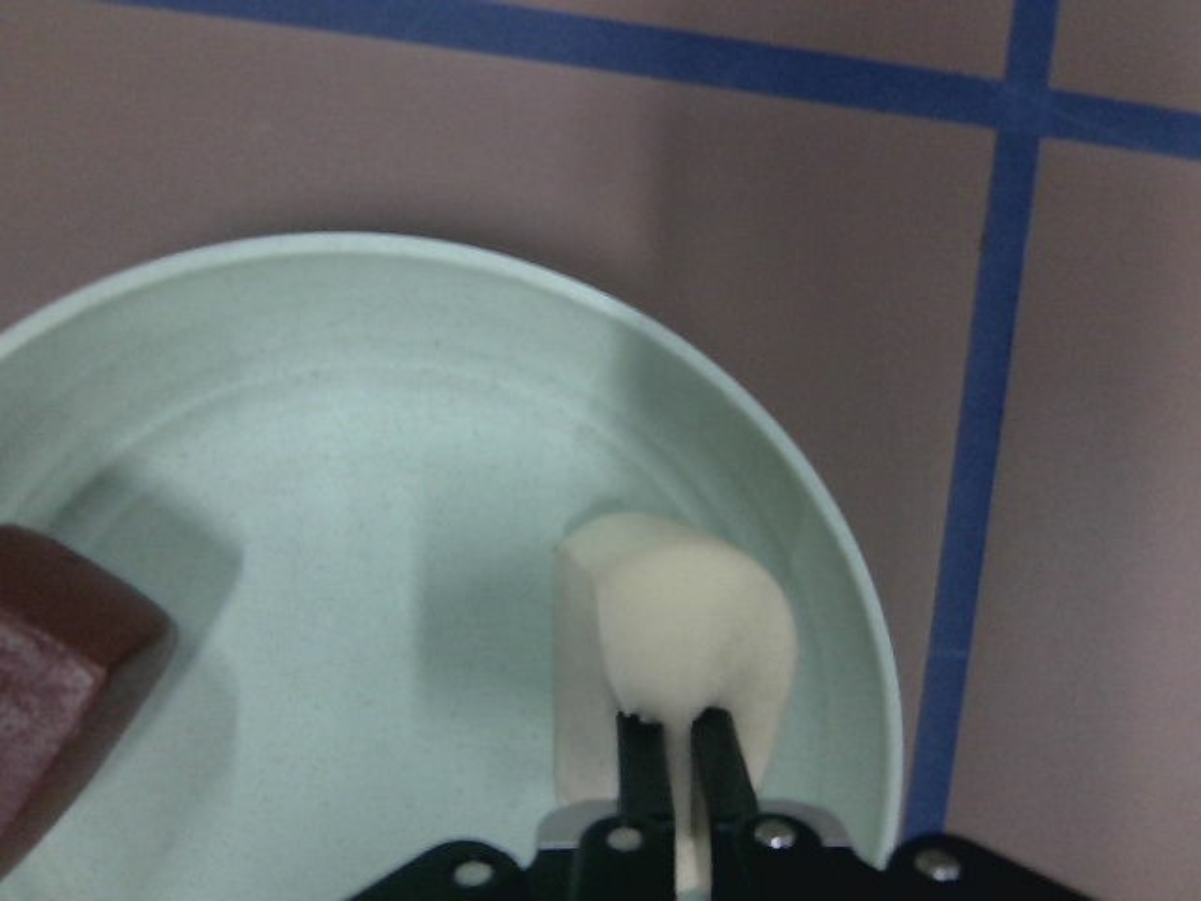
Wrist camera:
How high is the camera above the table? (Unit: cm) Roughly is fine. Approximately 18 centimetres.
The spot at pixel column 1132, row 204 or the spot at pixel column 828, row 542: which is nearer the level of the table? The spot at pixel column 1132, row 204.
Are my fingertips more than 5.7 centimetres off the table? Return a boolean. False.
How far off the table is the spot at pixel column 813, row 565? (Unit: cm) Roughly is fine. Approximately 2 centimetres.
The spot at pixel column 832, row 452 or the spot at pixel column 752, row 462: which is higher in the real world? The spot at pixel column 752, row 462.
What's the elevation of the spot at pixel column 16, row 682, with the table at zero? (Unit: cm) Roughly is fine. Approximately 4 centimetres.
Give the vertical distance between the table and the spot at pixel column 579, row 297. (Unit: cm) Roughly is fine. Approximately 3 centimetres.
